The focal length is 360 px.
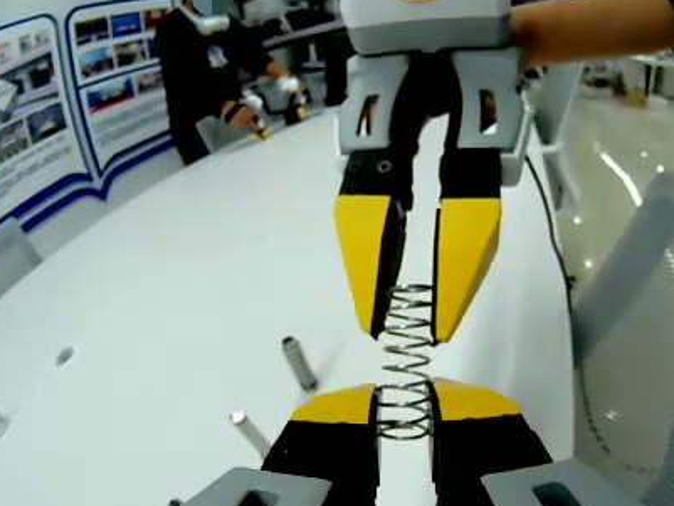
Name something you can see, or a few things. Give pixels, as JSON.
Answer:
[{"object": "spring", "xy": [410, 368]}]

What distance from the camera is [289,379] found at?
31.5 cm

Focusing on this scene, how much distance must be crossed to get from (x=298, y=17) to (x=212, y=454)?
2446 mm

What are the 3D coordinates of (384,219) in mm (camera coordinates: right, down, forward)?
(16, -11, 117)

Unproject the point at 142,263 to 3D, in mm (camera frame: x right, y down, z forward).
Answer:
(-371, 27, 603)

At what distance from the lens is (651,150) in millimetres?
2061

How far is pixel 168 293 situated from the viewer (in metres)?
0.490

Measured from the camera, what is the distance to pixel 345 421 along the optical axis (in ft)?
0.284

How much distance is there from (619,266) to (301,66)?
2.859m

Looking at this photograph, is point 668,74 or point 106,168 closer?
point 106,168

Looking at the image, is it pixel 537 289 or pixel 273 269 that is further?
pixel 273 269

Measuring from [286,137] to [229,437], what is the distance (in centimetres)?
117.9

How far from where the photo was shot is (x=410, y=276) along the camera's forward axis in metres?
0.405

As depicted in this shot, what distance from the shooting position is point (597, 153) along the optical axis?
7.291 feet

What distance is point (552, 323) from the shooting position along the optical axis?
0.285 m

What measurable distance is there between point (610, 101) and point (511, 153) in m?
5.323

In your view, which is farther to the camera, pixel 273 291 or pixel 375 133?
pixel 273 291

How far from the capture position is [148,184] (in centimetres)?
222.1
